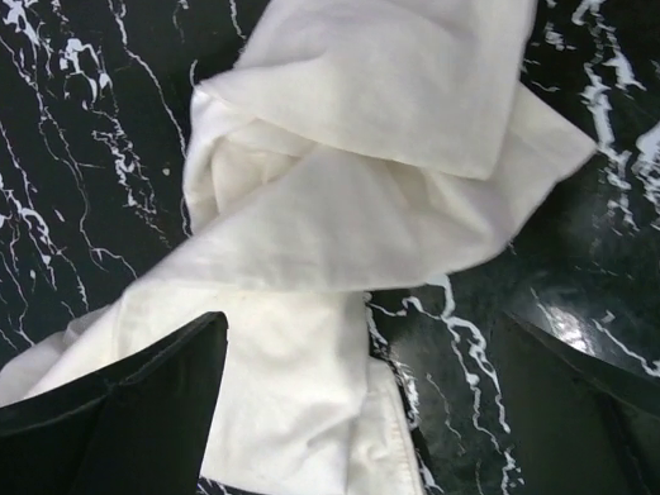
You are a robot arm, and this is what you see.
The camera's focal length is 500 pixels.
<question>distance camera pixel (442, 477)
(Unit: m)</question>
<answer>roughly 0.319 m</answer>
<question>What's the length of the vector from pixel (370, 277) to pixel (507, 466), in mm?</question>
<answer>roughly 172 mm</answer>
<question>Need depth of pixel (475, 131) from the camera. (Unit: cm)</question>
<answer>roughly 22.1 cm</answer>
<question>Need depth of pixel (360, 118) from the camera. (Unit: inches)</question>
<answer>roughly 8.6 in</answer>
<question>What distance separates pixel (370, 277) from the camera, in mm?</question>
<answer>roughly 230 mm</answer>
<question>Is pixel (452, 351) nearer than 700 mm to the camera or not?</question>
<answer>yes</answer>
